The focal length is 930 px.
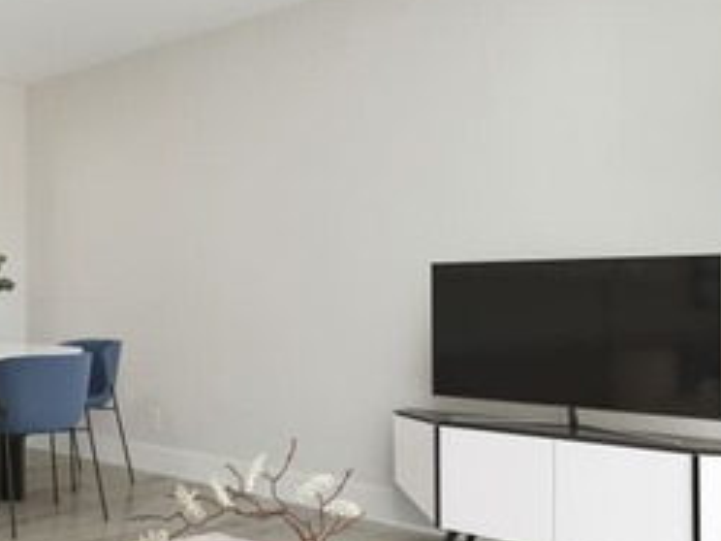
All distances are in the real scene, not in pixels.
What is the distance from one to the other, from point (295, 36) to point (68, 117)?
209cm

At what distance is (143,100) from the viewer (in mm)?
5921

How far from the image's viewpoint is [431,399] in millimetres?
4594

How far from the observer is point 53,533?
4.20m

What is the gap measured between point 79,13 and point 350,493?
2978 millimetres

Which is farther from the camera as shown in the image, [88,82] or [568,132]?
[88,82]

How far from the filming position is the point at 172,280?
18.9 ft

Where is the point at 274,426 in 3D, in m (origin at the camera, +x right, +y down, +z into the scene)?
(-0.50, 0.87, 5.21)

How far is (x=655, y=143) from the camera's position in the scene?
4.02 metres

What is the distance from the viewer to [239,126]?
17.7ft

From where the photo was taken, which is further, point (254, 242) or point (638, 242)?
point (254, 242)

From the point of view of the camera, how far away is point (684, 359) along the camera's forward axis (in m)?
3.71

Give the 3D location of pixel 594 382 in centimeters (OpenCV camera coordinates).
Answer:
(87, 44, 389)

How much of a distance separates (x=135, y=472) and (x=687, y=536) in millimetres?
3385

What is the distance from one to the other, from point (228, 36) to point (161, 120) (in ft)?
2.39

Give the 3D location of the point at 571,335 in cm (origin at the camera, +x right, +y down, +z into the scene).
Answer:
(80, 26, 396)

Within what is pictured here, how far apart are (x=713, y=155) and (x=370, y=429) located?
2.00m

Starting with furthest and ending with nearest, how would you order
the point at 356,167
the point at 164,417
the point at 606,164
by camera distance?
the point at 164,417, the point at 356,167, the point at 606,164

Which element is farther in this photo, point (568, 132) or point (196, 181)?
point (196, 181)

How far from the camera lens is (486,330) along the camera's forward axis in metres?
4.18

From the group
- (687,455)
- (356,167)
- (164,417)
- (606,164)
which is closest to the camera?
(687,455)

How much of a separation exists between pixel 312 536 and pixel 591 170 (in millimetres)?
2396

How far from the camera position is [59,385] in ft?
14.5
